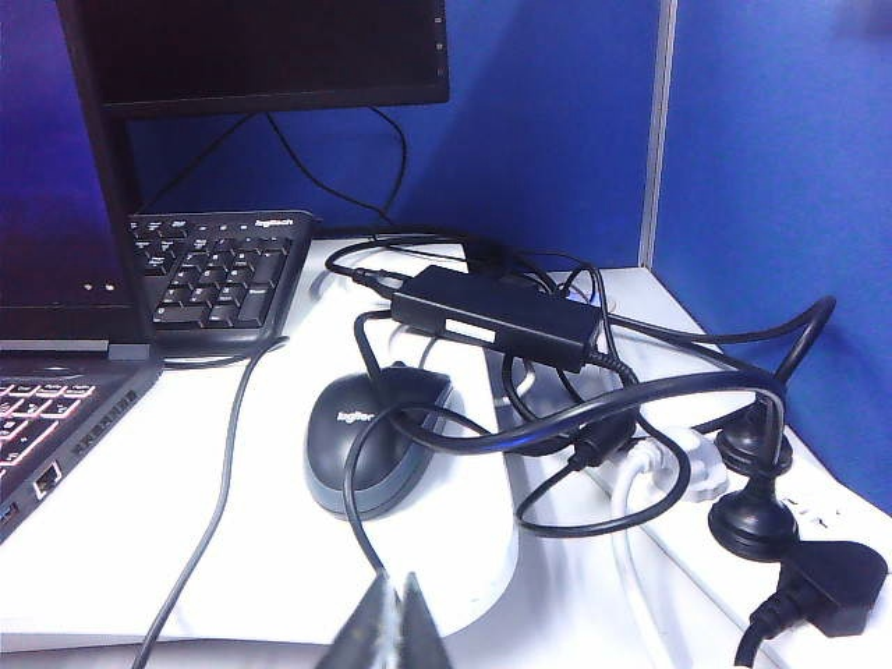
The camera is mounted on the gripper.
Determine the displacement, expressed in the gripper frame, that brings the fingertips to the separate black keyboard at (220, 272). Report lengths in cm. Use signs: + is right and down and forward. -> -16.5, 11.9, 34.4
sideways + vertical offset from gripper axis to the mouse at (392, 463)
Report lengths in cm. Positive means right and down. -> -2.0, 10.4
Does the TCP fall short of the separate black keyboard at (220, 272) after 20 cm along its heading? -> yes
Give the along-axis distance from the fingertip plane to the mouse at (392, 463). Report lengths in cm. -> 13.6
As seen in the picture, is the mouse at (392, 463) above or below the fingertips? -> above
